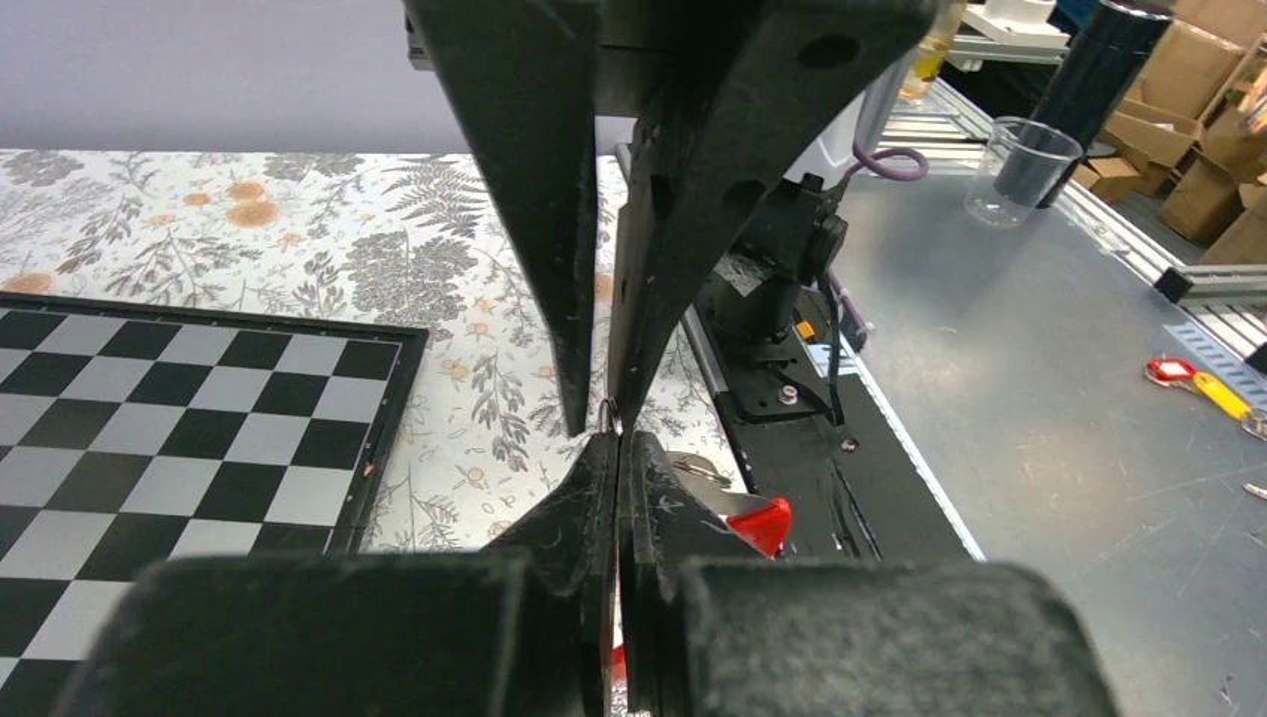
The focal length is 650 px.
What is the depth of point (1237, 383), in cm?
55.2
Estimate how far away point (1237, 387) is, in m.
0.547
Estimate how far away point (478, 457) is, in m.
0.401
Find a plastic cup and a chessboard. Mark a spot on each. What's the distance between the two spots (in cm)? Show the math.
Plastic cup: at (1031, 150), depth ≈ 64.7 cm
Chessboard: at (199, 424), depth ≈ 36.7 cm
Offset across the image ≈ 70.2 cm
Depth offset = 64.7 - 36.7 = 28.0 cm
Distance = sqrt(offset across the image^2 + depth offset^2) = sqrt(70.2^2 + 28.0^2) = 75.6 cm
